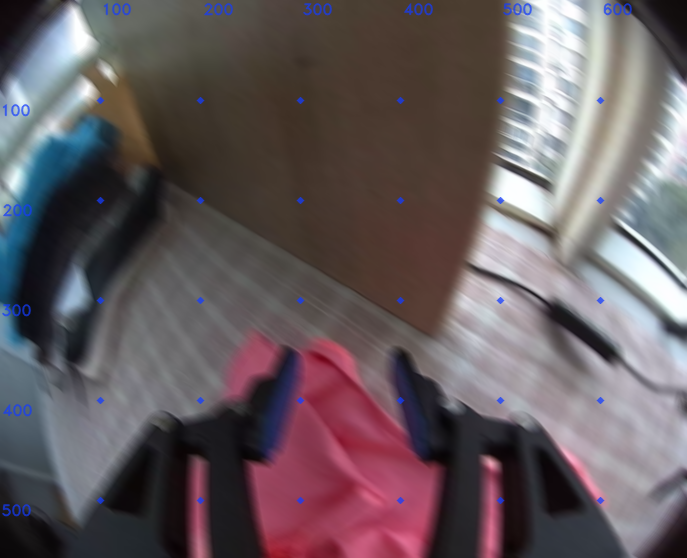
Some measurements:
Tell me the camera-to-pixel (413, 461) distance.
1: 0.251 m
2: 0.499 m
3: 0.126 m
3
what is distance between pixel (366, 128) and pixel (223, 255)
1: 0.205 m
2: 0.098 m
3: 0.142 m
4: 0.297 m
1
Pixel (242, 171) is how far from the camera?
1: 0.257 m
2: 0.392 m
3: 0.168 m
3
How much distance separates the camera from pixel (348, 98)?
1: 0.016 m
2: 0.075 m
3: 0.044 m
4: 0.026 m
2
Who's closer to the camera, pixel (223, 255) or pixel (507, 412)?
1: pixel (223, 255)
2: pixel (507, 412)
2
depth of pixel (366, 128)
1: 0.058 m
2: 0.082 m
2
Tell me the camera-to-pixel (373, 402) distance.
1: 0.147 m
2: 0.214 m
1
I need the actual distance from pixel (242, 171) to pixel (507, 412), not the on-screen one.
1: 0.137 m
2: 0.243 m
2
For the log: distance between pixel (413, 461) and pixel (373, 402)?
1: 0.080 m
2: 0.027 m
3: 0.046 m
3
